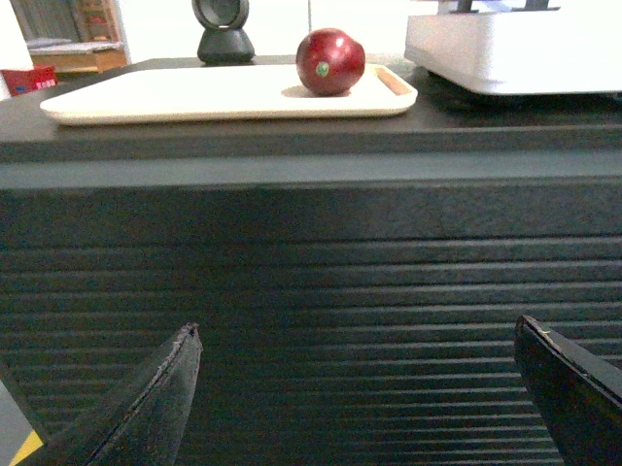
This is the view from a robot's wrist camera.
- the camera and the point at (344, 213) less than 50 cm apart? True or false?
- true
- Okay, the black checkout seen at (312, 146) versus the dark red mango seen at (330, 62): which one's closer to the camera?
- the black checkout
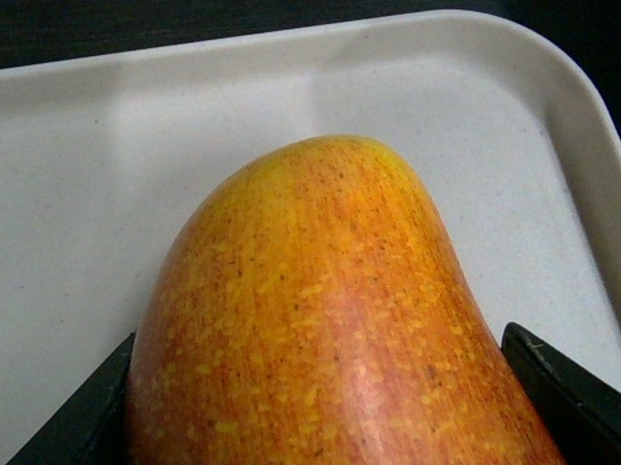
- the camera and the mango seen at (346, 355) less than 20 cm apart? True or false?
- true
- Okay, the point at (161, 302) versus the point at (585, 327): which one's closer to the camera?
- the point at (161, 302)
